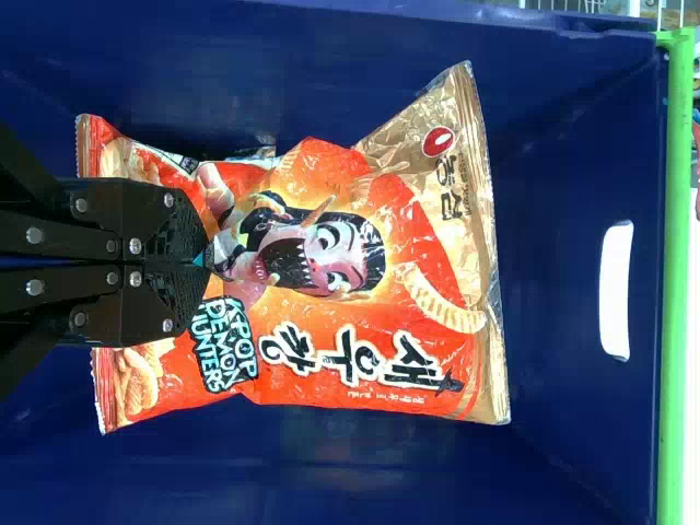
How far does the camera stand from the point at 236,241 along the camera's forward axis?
167mm
